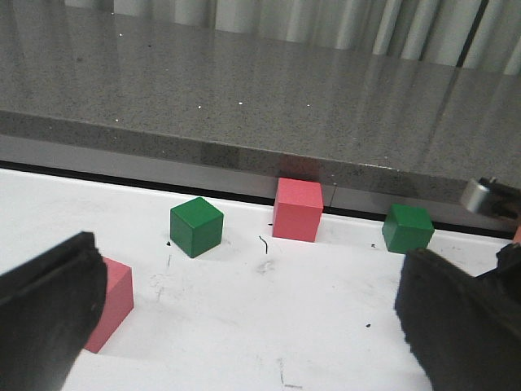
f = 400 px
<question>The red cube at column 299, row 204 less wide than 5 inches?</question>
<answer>yep</answer>
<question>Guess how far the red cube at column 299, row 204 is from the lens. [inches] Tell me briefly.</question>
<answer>The camera is 20.1 inches from the red cube at column 299, row 204.</answer>
